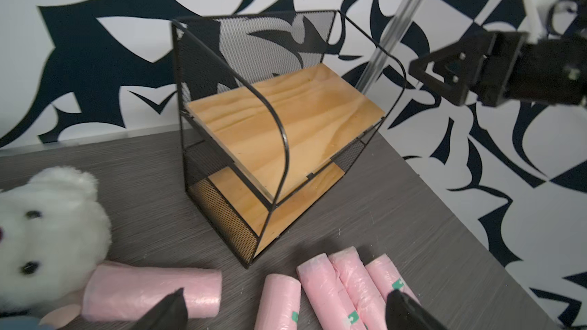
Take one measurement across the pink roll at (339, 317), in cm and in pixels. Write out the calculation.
True size ≈ 5.0 cm
Opposite edges: (322, 326), (355, 310)
Size in the image = sqrt((355 - 322)^2 + (326 - 310)^2) = 37 px
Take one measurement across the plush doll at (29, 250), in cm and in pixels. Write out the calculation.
True size ≈ 12.0 cm
Opposite edges: (29, 180), (29, 308)
Size in the image = 308 - 180 = 128 px
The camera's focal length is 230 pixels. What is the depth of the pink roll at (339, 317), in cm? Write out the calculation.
Depth = focal length * true size / size in the image = 230 * 5.0 / 37 = 31.1 cm
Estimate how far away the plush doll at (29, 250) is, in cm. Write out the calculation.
Depth = focal length * true size / size in the image = 230 * 12.0 / 128 = 21.6 cm
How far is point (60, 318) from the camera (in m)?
0.221
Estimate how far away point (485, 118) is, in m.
0.533
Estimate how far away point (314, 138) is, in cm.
30.1
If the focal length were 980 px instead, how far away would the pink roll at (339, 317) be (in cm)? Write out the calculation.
Depth = focal length * true size / size in the image = 980 * 5.0 / 37 = 132.4 cm
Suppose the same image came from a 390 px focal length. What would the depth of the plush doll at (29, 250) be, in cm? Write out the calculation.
Depth = focal length * true size / size in the image = 390 * 12.0 / 128 = 36.6 cm
